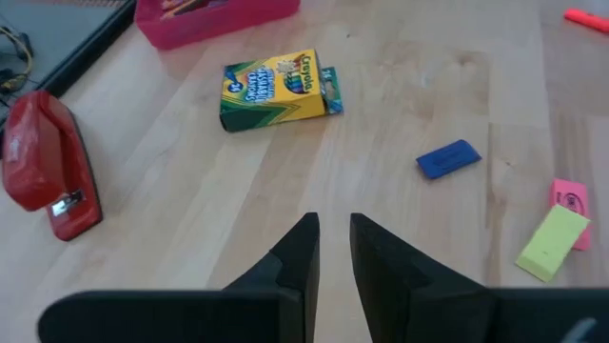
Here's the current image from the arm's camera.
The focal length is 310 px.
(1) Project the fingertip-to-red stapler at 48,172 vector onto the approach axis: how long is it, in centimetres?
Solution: 13.2 centimeters
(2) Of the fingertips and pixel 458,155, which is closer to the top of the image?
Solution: pixel 458,155
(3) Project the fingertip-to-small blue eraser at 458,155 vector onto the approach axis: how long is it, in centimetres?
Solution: 14.0 centimeters
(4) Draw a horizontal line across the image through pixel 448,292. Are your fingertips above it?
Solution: yes
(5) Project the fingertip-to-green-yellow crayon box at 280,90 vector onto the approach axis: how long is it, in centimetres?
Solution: 20.3 centimeters
